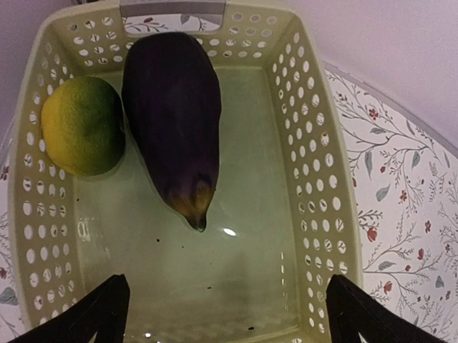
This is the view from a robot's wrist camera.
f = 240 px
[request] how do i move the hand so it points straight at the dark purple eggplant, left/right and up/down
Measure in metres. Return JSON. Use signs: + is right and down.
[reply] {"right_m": -0.033, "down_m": -0.053}
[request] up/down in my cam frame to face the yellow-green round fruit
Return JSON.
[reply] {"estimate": "up"}
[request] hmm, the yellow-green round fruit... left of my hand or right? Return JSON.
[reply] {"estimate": "left"}
